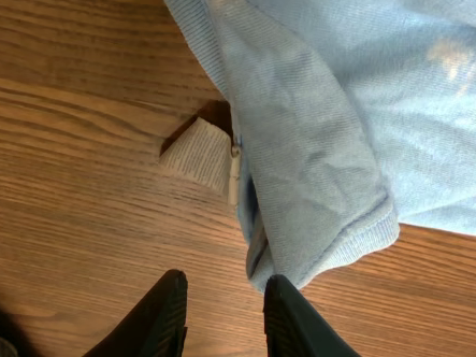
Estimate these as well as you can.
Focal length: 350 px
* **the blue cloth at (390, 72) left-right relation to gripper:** right
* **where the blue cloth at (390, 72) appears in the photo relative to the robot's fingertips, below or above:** above
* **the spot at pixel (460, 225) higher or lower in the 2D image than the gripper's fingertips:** higher
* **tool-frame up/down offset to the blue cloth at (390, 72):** 0.045 metres up
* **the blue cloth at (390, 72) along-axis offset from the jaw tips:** 0.066 metres
